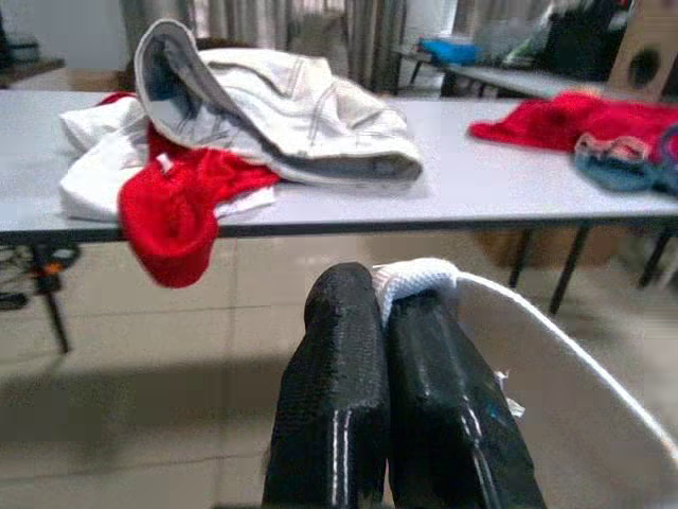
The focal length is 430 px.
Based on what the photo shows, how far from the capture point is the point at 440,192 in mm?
510

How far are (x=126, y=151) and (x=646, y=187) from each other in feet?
2.094

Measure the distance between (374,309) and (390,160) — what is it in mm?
454

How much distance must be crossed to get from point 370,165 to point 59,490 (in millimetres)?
872

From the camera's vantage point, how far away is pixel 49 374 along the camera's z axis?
1.063 meters

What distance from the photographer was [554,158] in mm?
669

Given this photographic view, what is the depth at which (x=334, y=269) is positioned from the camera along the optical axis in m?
0.084

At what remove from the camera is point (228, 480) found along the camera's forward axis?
878mm

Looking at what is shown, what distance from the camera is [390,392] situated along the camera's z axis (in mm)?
63

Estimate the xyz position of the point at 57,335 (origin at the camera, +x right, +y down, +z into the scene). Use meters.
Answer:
(-0.719, 0.204, 1.091)

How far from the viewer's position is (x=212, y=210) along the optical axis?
40.5 cm

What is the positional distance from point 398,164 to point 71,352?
105.3cm

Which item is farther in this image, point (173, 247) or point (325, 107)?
point (325, 107)

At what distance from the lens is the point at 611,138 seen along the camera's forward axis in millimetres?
645

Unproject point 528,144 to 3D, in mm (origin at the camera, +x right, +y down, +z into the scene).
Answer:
(310, -184, 726)

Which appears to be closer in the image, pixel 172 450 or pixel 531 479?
pixel 531 479

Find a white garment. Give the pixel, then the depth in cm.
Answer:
[307, 111], 55.1 cm

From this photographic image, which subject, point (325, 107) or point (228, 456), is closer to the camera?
point (325, 107)
